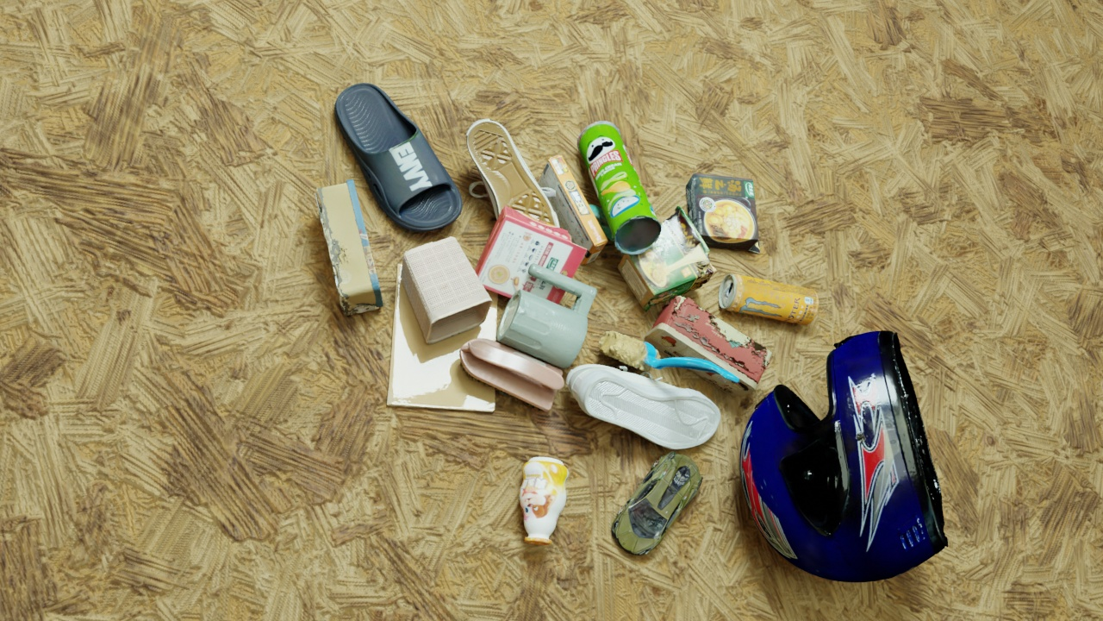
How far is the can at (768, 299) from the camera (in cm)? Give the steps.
Opposite edges: (718, 289), (819, 308)
Real span ~ 15.9 cm
Apparent span = sqrt((819 - 718)**2 + (308 - 289)**2) = 103 px
Focal length ~ 790 px
Depth = focal length * real span / apparent span = 790 * 15.9 / 103 = 122.0 cm
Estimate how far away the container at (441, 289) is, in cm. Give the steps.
Opposite edges: (425, 243), (462, 332)
Real span ~ 13.1 cm
Apparent span = sqrt((462 - 425)**2 + (332 - 243)**2) = 96 px
Depth = focal length * real span / apparent span = 790 * 13.1 / 96 = 107.8 cm
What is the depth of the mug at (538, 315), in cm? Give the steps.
Opposite edges: (565, 275), (530, 356)
Real span ~ 12.2 cm
Apparent span = sqrt((565 - 530)**2 + (356 - 275)**2) = 88 px
Depth = focal length * real span / apparent span = 790 * 12.2 / 88 = 109.5 cm
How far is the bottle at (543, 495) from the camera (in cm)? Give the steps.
Opposite edges: (547, 457), (537, 544)
Real span ~ 11.5 cm
Apparent span = sqrt((547 - 537)**2 + (544 - 457)**2) = 88 px
Depth = focal length * real span / apparent span = 790 * 11.5 / 88 = 103.2 cm
